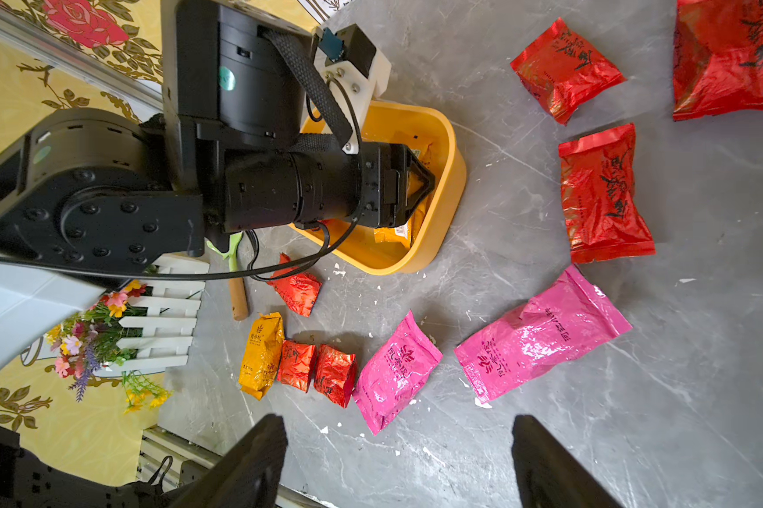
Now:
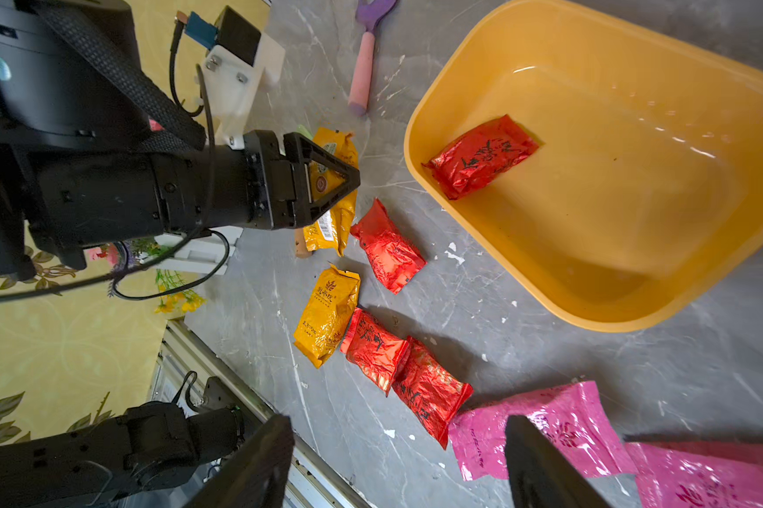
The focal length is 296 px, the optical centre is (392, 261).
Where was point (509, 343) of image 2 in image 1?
[382, 316]
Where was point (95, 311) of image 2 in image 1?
[70, 436]
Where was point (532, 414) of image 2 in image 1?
[386, 351]
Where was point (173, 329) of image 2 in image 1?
[149, 437]
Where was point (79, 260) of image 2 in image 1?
moved
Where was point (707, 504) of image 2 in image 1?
[489, 360]
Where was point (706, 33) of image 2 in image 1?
[429, 90]
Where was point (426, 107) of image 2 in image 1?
hidden
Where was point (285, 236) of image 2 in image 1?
[227, 309]
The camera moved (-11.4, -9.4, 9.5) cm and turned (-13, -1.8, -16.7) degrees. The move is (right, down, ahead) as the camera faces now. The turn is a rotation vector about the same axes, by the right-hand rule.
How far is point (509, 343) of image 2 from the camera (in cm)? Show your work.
Match in image 1: (382, 316)
Lens distortion: small
Corrected for the turn = (382, 316) rotated by (13, 1.8, 16.7) degrees = (386, 245)
Shift in x = 386 - 509 = -123 px
Pixels from centre = 386 - 392 = -6 px
Depth = (focal length × move right - pixels from centre × move ahead) / shift = (296 × (-11.4) - (-6) × 9.5) / (-123) = (-3374.4 - (-57)) / (-123) = -3317.4 / (-123) = 27.0 cm
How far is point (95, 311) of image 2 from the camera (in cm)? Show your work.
Match in image 1: (70, 436)
Lens distortion: small, but non-square pixels can throw off triangulation
Estimated depth ≈ 53.9 cm
